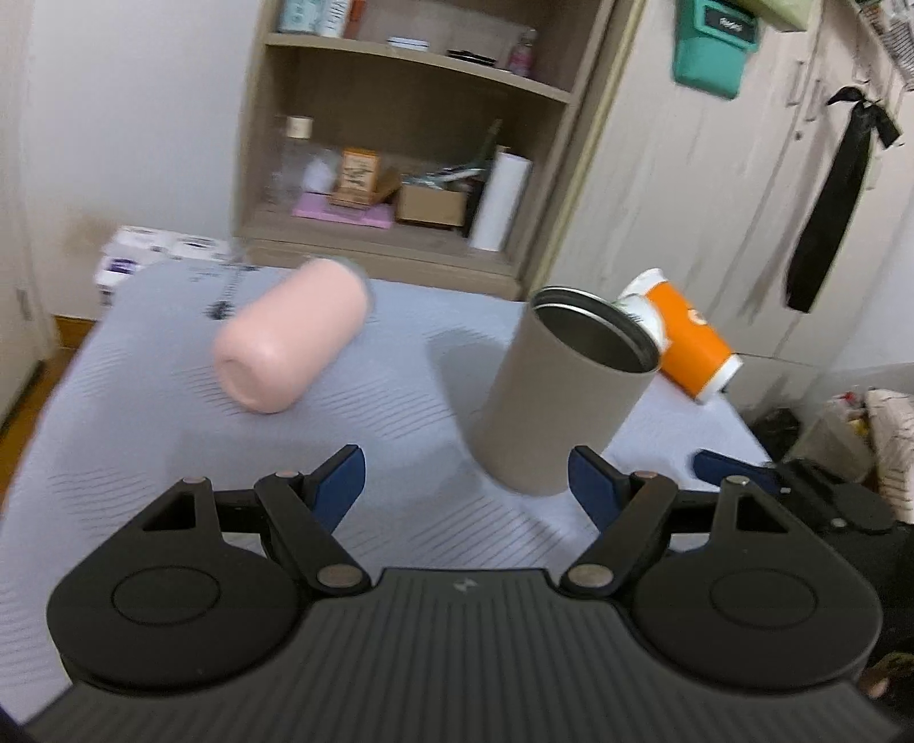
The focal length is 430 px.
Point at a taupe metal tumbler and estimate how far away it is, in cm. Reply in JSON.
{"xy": [578, 364], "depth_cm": 18.1}
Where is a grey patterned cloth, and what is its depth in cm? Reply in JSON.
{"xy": [137, 416], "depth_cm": 19.5}
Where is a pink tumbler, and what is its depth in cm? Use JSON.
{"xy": [284, 339], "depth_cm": 21.6}
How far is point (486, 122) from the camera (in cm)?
80.3
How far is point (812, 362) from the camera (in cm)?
99.0
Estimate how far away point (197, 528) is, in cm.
6.4
